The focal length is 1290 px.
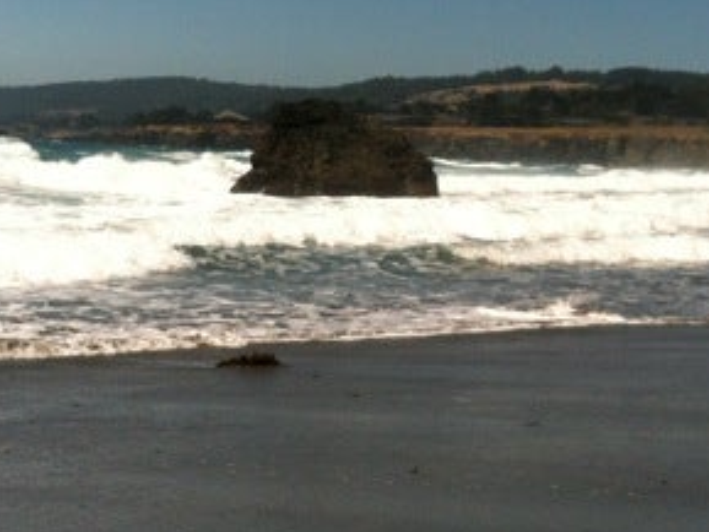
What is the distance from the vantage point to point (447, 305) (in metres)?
14.2

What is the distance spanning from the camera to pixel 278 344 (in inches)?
452

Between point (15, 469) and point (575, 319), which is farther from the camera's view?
point (575, 319)

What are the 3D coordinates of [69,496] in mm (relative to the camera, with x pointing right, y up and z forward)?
(-1318, -1066, 6159)

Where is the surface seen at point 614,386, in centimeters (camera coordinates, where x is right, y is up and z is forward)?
(192, -88, 955)

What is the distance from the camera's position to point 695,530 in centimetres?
557

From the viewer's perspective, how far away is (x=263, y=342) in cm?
1159

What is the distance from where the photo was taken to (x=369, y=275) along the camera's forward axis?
16.9 m

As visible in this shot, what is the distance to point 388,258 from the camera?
18935 millimetres

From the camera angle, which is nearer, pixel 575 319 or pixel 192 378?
pixel 192 378

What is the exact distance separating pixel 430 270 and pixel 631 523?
1190 centimetres

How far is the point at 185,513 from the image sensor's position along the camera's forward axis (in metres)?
5.84

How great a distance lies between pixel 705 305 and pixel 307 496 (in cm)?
957

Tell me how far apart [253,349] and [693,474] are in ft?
16.5

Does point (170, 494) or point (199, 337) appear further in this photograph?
point (199, 337)

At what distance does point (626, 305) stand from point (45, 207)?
13172 millimetres

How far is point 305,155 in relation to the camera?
100 ft

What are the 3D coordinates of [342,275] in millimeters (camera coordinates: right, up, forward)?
(-151, -120, 16832)

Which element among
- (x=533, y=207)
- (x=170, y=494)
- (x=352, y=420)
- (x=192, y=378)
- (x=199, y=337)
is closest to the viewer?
(x=170, y=494)

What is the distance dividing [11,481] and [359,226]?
1600 cm

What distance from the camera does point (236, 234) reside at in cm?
1973

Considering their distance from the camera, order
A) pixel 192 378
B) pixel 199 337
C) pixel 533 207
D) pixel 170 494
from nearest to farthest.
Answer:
pixel 170 494 < pixel 192 378 < pixel 199 337 < pixel 533 207

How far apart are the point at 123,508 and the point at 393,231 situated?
54.5 ft
